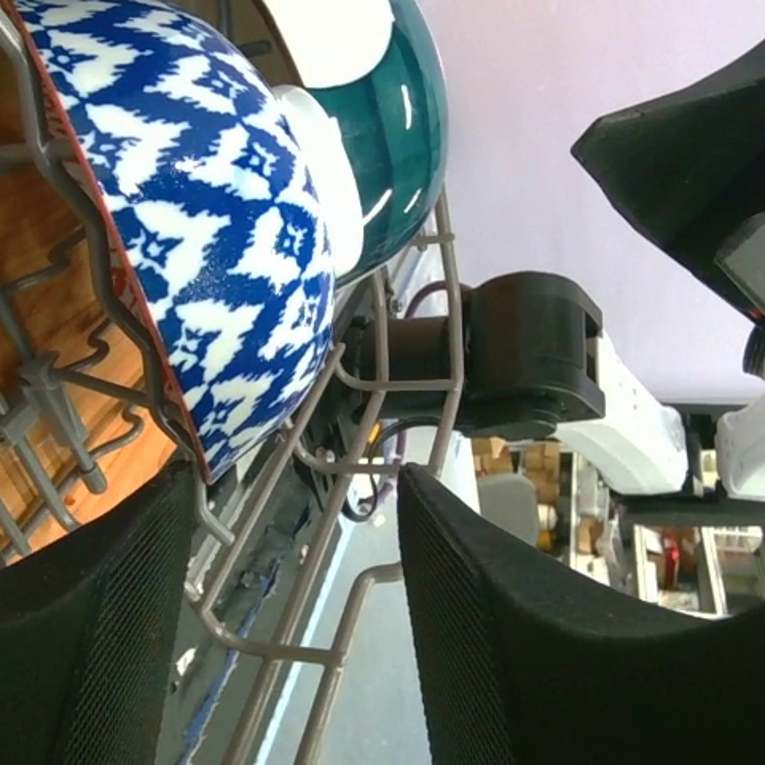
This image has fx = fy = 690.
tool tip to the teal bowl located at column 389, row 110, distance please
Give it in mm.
94 mm
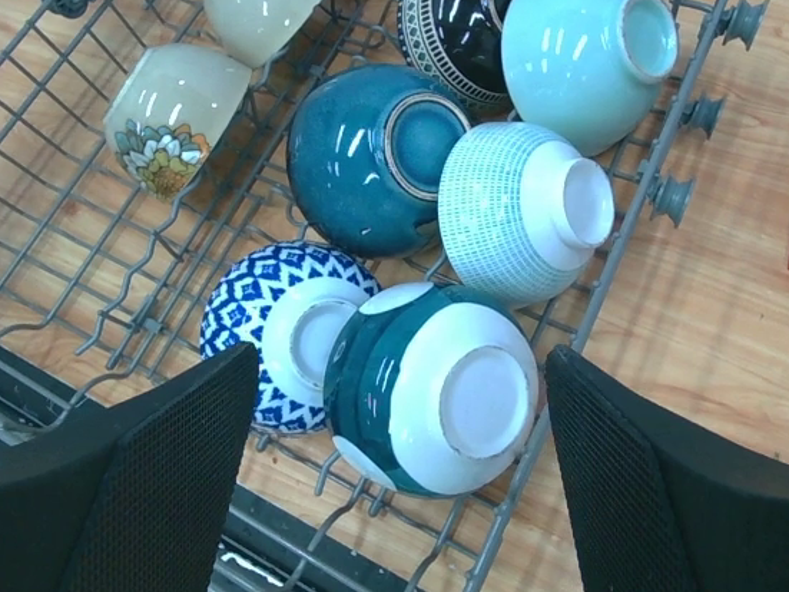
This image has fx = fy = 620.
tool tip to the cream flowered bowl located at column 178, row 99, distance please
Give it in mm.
305 mm
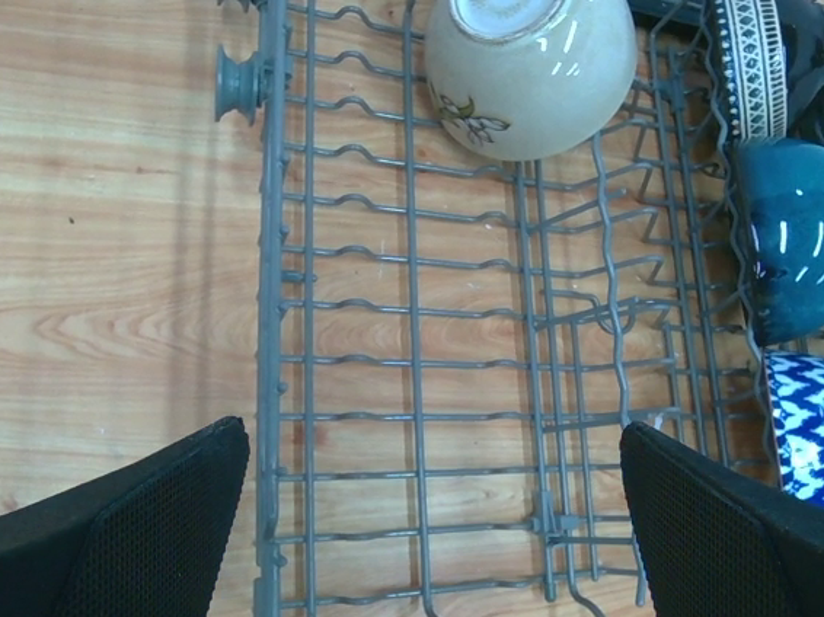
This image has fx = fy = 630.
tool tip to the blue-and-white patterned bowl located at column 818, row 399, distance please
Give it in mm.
253 mm
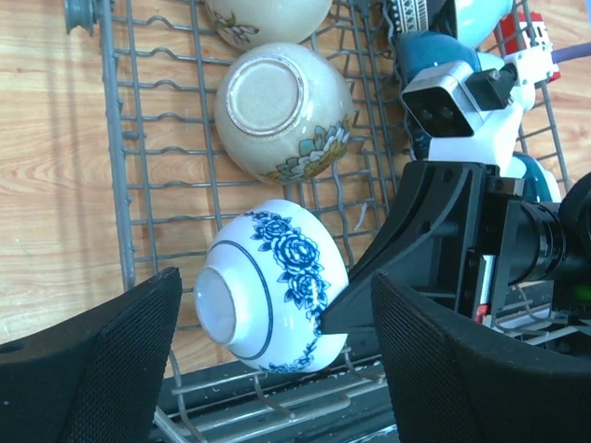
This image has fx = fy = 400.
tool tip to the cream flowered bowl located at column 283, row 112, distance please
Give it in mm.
167 mm
